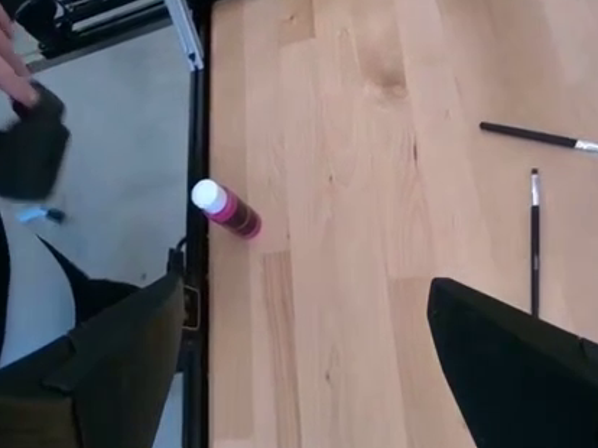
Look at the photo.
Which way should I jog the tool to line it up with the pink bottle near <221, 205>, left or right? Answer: left
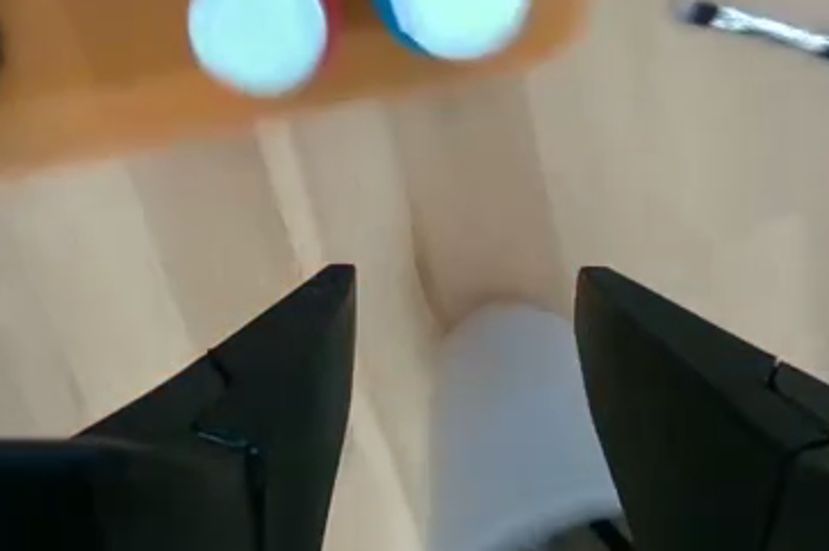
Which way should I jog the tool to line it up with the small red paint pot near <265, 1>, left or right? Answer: left
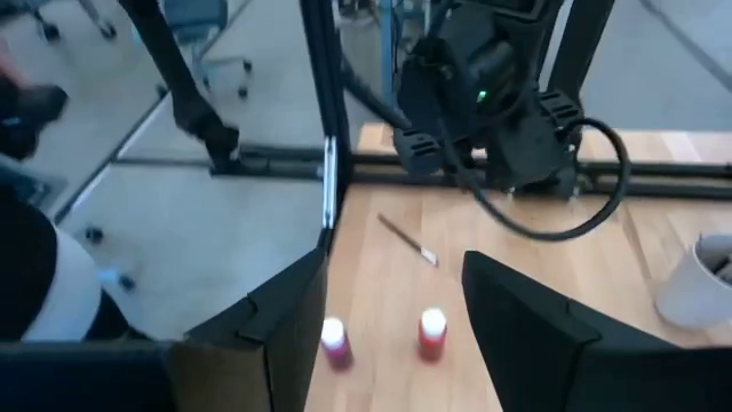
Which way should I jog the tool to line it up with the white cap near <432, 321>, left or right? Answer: right
